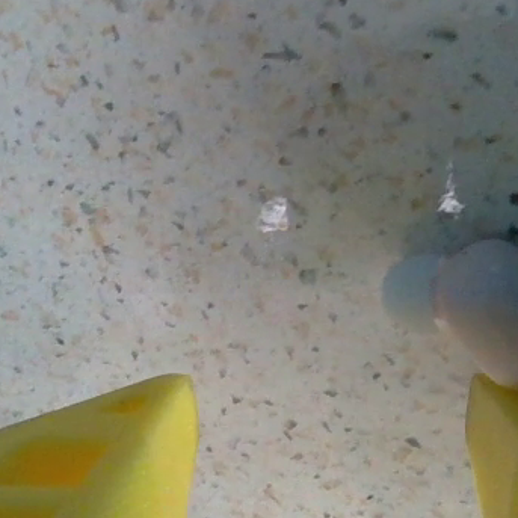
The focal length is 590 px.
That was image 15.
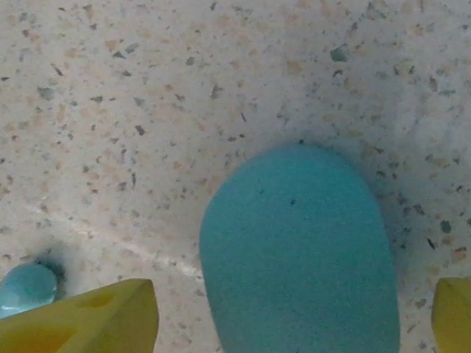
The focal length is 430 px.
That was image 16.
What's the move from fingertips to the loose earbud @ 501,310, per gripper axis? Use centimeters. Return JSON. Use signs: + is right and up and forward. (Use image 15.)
{"right_cm": 2.3, "up_cm": 2.2, "forward_cm": -0.4}
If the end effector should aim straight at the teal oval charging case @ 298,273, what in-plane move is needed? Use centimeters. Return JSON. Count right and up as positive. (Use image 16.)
{"right_cm": 0.1, "up_cm": 0.9}
